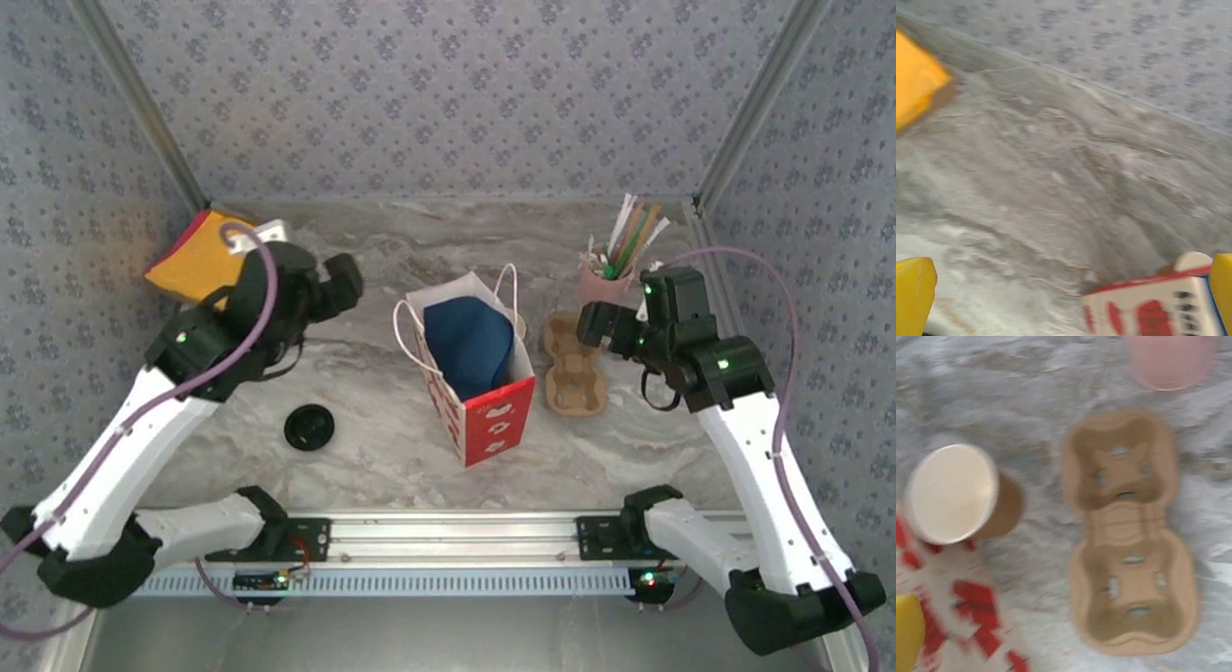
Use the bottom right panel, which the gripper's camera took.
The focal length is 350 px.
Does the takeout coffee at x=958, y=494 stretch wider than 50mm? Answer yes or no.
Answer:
Yes
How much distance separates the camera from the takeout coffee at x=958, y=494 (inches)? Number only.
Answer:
14.2
